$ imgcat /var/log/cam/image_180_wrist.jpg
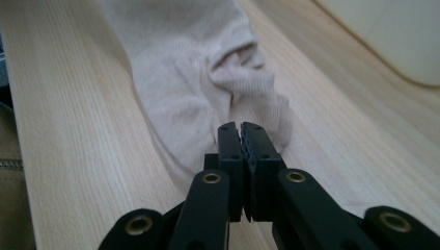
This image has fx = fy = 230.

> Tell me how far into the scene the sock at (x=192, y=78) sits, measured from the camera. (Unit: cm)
13.5 cm
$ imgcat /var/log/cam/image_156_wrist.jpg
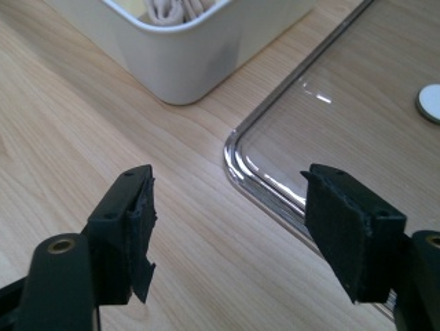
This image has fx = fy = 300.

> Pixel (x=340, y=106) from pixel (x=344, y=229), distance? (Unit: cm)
17.7 cm
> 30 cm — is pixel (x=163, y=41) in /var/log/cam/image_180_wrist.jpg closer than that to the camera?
yes
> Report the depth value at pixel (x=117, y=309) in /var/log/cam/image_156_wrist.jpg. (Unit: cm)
16.7 cm
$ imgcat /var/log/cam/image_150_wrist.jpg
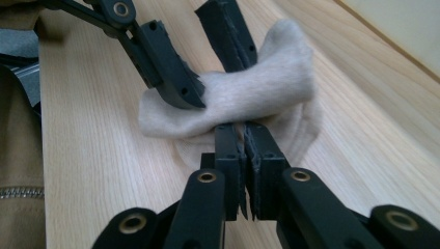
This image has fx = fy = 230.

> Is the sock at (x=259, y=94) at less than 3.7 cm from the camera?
no
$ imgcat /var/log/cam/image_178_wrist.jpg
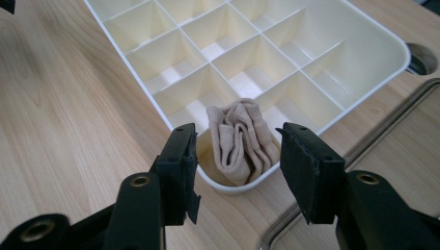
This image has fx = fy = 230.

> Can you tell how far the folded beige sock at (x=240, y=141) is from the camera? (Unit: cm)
19.0 cm
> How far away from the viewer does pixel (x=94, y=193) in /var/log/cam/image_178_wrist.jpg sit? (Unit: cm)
22.0 cm
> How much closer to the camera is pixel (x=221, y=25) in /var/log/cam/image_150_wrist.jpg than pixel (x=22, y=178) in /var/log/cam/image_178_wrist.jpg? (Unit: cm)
11.9 cm
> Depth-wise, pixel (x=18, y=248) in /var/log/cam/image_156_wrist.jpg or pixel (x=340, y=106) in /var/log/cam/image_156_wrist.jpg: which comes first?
pixel (x=18, y=248) in /var/log/cam/image_156_wrist.jpg
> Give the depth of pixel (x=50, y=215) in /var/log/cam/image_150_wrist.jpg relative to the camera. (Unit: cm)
12.0 cm
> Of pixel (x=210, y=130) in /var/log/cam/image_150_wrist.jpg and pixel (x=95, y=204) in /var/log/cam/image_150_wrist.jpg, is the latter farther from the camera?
yes
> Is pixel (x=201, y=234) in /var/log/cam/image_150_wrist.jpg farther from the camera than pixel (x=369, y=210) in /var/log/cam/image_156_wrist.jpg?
no
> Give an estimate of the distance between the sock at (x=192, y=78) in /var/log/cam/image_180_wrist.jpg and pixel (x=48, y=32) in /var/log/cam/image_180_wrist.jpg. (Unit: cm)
14.4 cm
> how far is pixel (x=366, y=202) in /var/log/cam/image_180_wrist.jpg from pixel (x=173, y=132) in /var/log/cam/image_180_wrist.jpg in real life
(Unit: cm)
10.7 cm
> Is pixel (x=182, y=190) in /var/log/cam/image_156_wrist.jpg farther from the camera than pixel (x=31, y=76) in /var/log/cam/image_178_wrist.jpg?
no
